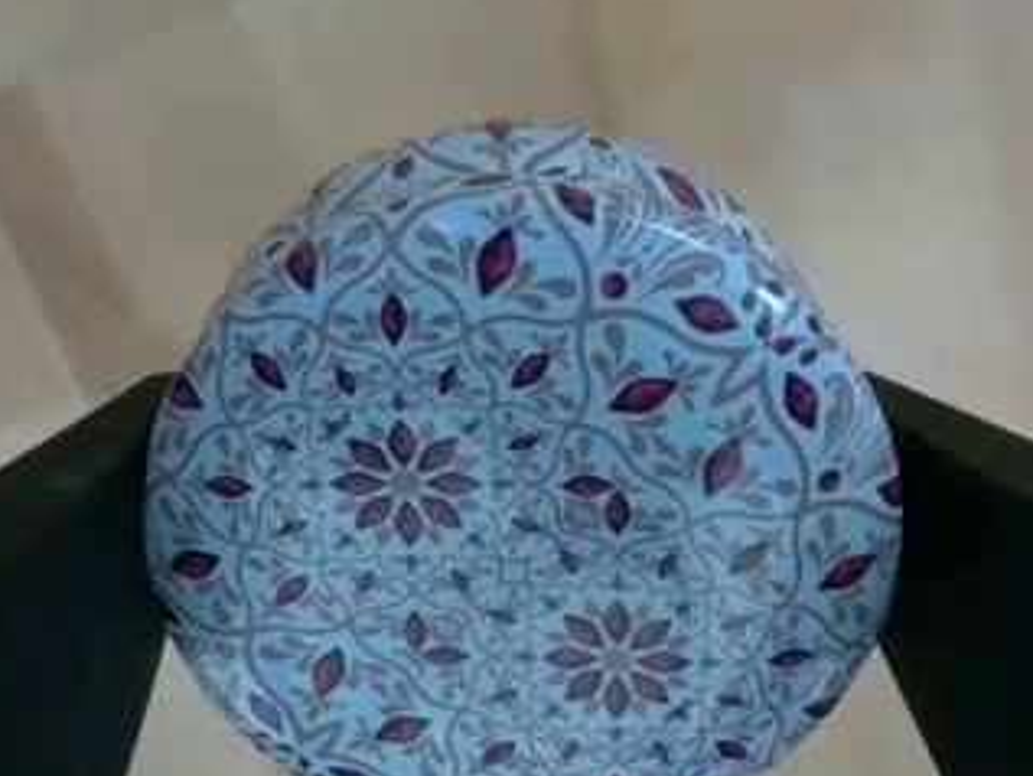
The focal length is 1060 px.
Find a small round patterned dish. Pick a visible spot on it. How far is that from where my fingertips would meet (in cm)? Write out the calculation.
Where the fingertips would meet: pixel (530, 430), depth ≈ 10.9 cm
Small round patterned dish: pixel (523, 500), depth ≈ 8.1 cm
Ahead = object depth - fingertip depth = 8.1 - 10.9 = -2.8 cm
Right of the fingertips ≈ -0.3 cm
Down from the fingertips ≈ 0.1 cm
Distance = √(ahead² + right² + down²) = √((-2.8)² + (-0.3)² + 0.1²) = 2.8 cm
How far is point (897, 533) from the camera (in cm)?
8.4
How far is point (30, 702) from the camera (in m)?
0.069
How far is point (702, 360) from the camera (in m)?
0.078
